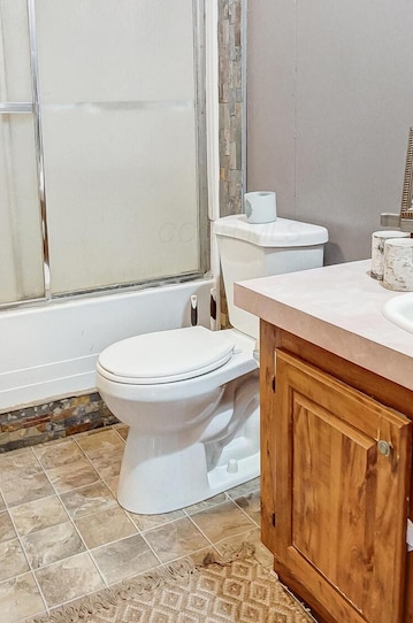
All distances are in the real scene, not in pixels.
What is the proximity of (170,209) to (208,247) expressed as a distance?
0.25 meters

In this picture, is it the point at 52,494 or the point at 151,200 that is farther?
the point at 151,200

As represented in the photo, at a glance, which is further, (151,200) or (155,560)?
(151,200)

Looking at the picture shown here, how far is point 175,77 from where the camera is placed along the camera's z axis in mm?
2545

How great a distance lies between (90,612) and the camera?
66.6 inches

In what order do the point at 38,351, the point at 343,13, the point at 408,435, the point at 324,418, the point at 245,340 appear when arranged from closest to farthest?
the point at 408,435 → the point at 324,418 → the point at 343,13 → the point at 245,340 → the point at 38,351

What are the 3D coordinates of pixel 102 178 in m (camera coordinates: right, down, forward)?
(-0.42, -0.54, 2.52)

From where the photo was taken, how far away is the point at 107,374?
193 centimetres

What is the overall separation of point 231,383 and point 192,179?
1022 millimetres

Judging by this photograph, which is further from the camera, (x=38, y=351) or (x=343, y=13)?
(x=38, y=351)

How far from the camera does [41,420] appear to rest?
2.54 metres

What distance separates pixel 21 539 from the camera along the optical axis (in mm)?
1992

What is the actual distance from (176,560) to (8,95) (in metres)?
1.68

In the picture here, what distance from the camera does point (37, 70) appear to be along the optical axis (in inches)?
90.4

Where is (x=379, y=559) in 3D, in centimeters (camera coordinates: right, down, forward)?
(32, 45, 122)

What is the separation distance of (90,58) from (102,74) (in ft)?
0.25

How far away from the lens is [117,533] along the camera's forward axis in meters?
1.99

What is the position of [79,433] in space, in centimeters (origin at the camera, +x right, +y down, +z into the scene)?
(-51, 48, 264)

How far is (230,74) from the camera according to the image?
7.77 ft

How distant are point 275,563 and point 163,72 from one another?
1854 mm

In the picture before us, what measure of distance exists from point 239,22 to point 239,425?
1476mm

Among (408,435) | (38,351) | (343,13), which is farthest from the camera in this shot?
(38,351)

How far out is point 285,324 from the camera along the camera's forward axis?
1.33m
